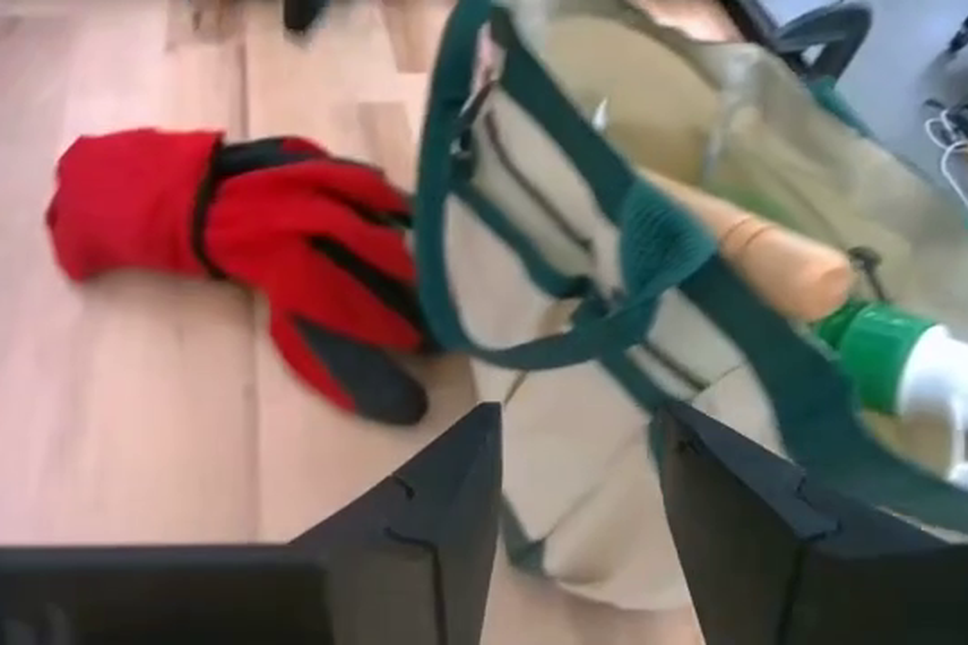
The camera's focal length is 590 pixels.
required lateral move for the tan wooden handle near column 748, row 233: right
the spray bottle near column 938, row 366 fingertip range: 0.10 m
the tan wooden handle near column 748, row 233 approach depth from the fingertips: 0.04 m
